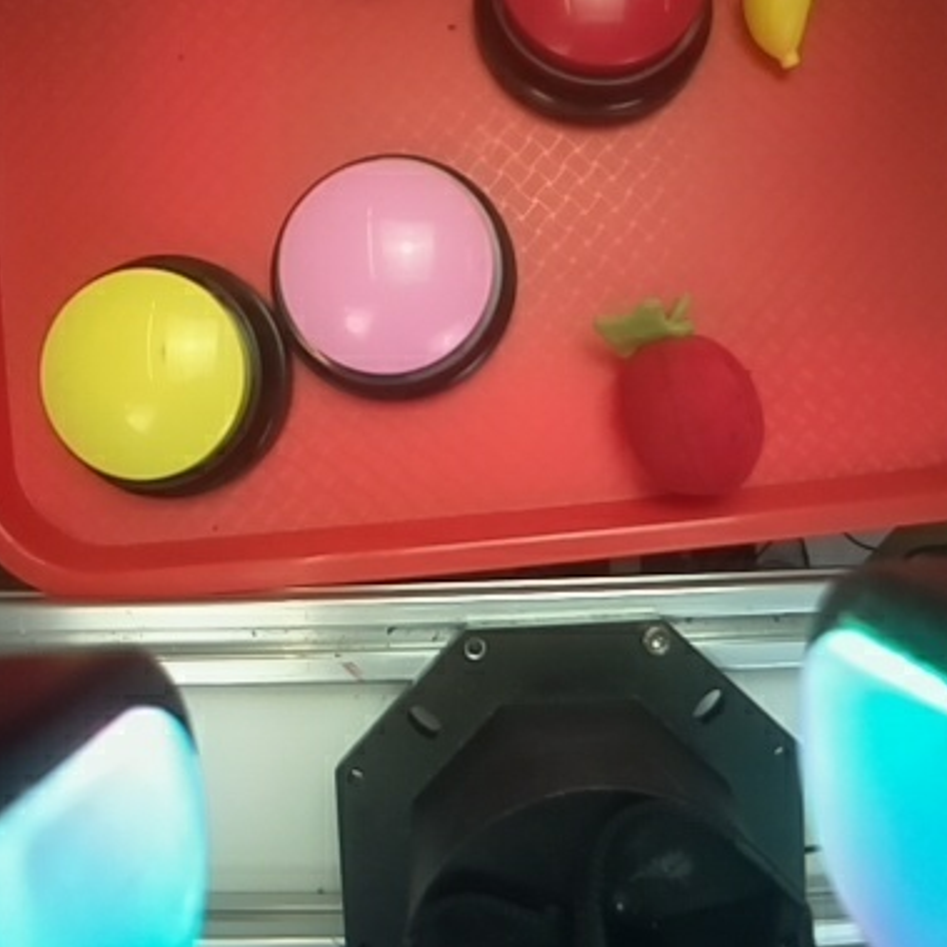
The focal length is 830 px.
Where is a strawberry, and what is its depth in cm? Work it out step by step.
Pixel: (685, 396)
Edge pixels: (646, 300), (723, 493)
Size in the image = sqrt((723 - 646)^2 + (493 - 300)^2) = 208 px
Real size ≈ 7.0 cm
Depth = focal length * real size / size in the image = 830 * 7.0 / 208 = 27.9 cm
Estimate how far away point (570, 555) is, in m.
0.282
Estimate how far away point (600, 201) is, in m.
0.308
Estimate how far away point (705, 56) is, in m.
0.310
